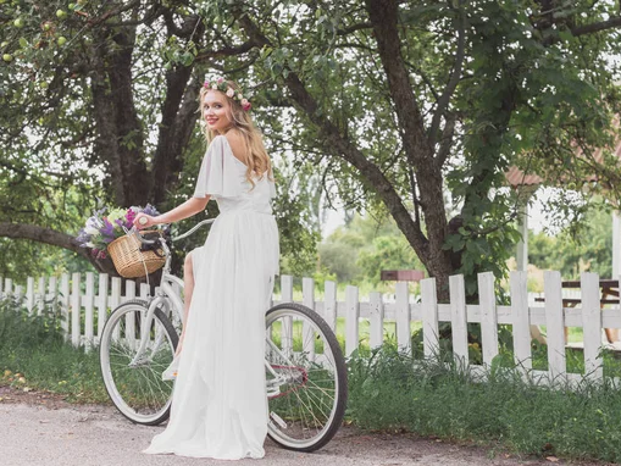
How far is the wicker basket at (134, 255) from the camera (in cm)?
550.0
